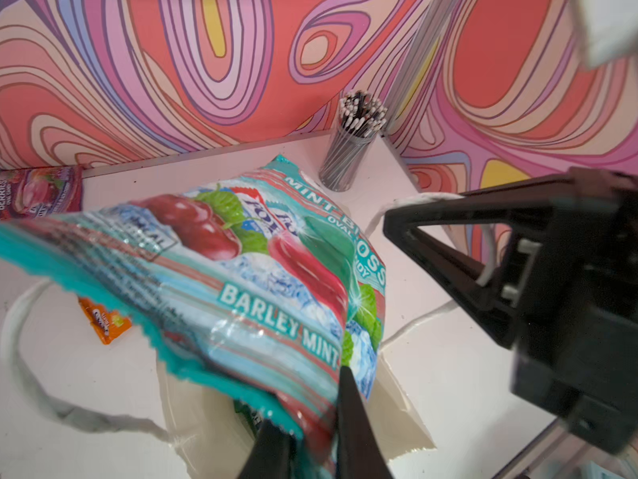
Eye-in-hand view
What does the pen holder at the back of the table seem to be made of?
Metal wire or mesh

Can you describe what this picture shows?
A black gripper holds a colorful bag of mint candy above an open pale bag with handles on a white table, with a cup of pencil-like sticks and swirly patterned walls behind.

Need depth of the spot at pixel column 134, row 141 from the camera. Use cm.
51.7 cm

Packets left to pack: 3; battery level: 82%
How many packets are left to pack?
There are 3 packets left to pack.

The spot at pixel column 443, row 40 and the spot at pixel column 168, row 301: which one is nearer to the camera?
the spot at pixel column 168, row 301

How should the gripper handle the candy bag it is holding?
Grip the edge of the bag firmly but gently so the thin plastic doesn't tear.

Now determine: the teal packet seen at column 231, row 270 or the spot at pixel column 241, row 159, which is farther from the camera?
the spot at pixel column 241, row 159

